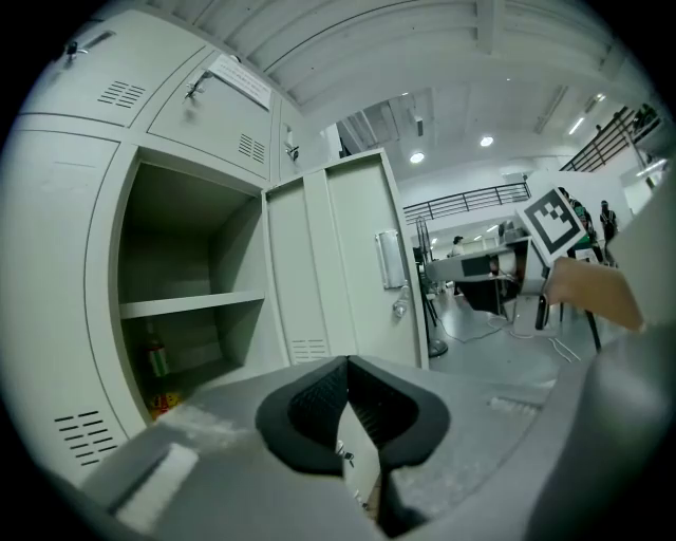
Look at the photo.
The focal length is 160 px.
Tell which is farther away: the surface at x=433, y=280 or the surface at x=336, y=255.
surface at x=336, y=255

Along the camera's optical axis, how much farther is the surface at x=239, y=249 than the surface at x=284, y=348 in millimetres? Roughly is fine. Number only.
102

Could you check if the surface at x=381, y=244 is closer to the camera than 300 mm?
yes

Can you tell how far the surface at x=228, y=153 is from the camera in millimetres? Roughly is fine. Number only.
224

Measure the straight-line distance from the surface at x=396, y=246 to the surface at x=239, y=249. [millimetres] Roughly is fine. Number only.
388

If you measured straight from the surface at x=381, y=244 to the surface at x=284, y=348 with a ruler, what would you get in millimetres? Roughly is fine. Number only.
257

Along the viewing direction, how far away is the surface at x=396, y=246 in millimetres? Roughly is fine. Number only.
236

